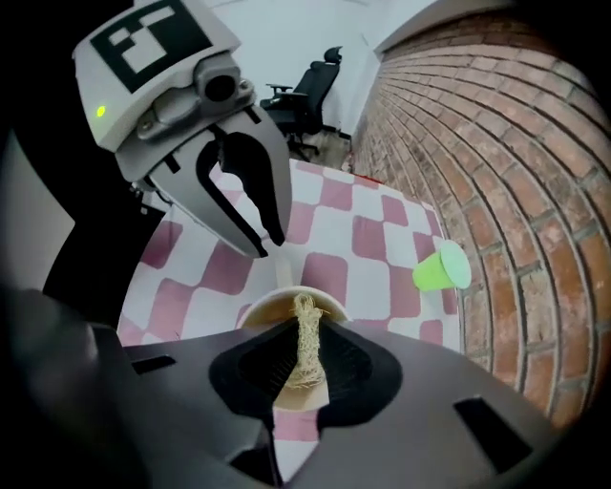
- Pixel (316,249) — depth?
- approximately 22.1 centimeters
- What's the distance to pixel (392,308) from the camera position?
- approximately 19.3 centimeters
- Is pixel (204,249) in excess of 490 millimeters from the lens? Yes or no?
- no
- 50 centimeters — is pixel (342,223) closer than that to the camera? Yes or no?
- yes
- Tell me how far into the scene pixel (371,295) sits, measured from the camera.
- approximately 19.9 centimeters
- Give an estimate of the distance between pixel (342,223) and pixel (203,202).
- approximately 21.4 centimeters
